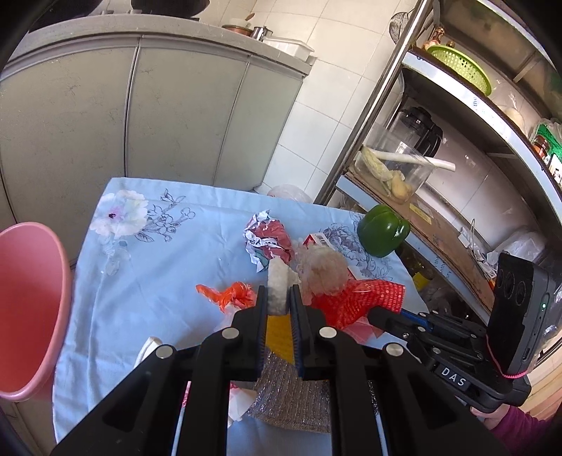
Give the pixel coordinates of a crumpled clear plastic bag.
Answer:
[318,270]

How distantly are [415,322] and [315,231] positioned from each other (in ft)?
0.740

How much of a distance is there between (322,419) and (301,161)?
1.047 m

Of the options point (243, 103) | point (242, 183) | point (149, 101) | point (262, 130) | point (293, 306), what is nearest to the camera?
point (293, 306)

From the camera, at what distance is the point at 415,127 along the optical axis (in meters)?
0.538

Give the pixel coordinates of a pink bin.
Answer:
(25, 312)

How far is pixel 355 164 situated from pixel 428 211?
0.337m

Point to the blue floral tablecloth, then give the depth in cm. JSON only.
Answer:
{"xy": [140, 259], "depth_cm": 19.8}

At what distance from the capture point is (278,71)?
2.224ft

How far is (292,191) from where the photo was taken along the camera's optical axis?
1.029 metres

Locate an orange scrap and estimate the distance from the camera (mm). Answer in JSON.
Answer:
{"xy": [228, 296], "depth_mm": 173}

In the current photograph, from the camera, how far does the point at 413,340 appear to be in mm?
126

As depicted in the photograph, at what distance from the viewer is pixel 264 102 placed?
30.14 inches

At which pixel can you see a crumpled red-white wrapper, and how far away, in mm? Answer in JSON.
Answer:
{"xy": [266, 240], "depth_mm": 241}

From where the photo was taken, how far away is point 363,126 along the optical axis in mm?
452

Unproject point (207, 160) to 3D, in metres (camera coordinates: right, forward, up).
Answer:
(-0.280, 0.767, 0.303)

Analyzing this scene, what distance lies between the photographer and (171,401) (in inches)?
1.95

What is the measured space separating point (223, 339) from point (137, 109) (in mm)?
616

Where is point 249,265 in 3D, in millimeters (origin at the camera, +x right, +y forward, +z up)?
(-35, 254, -32)

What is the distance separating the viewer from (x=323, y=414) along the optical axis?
14.4 centimetres

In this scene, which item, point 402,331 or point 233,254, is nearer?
point 402,331

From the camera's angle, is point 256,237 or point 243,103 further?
point 243,103
